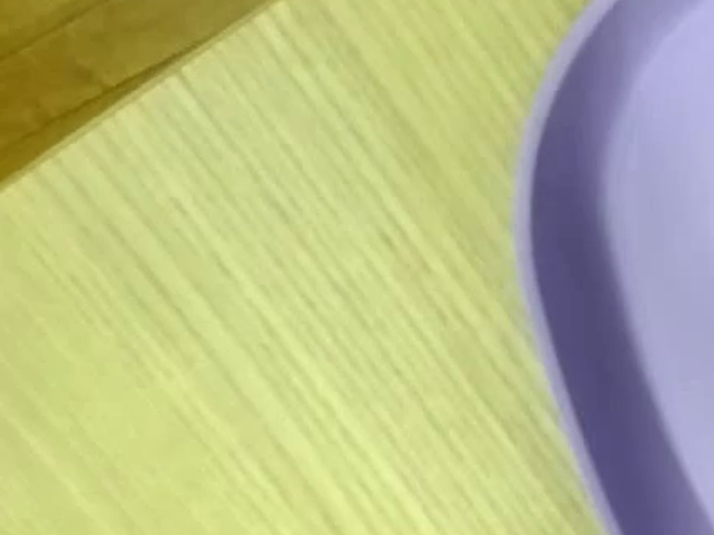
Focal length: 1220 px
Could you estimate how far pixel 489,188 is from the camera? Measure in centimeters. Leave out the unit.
26
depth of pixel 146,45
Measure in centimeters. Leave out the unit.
104
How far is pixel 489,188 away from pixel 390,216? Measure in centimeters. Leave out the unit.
2
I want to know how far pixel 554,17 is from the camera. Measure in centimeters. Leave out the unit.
25
